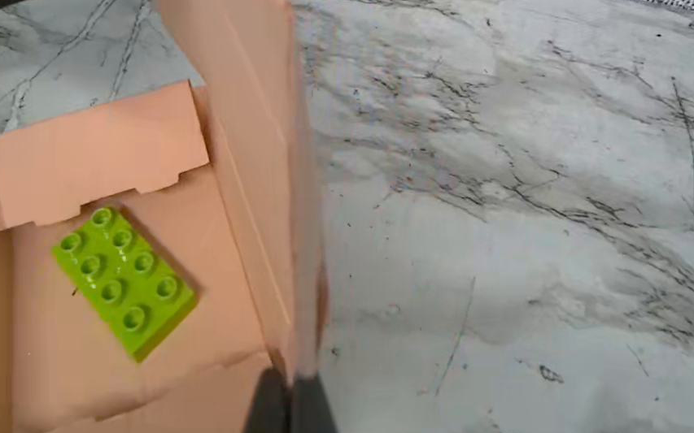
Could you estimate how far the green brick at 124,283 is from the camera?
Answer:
around 231 mm
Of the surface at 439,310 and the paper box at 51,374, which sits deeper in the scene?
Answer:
the surface at 439,310
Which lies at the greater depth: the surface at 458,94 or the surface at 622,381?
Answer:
the surface at 458,94
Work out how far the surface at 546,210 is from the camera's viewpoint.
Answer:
around 290 mm
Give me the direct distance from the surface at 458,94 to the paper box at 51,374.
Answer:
around 248 mm
